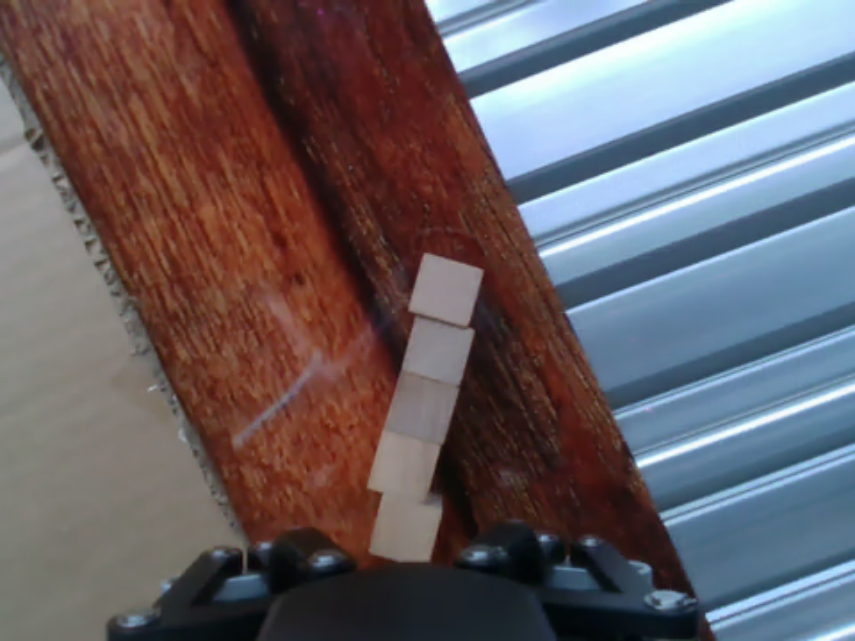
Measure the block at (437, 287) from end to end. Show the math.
Physical span ≈ 2.0 cm
Opposite edges: (415, 281), (475, 299)
Span in pixels = √((475 - 415)² + (299 - 281)²) = 63 px
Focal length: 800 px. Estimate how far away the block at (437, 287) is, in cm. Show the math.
Depth = focal length · physical span / span in pixels = 800 · 2.0 / 63 = 25.4 cm
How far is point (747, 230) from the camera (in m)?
0.275
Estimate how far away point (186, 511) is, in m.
0.273
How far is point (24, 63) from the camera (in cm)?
27.3
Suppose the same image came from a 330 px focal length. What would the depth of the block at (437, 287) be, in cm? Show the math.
Depth = focal length · physical span / span in pixels = 330 · 2.0 / 63 = 10.5 cm
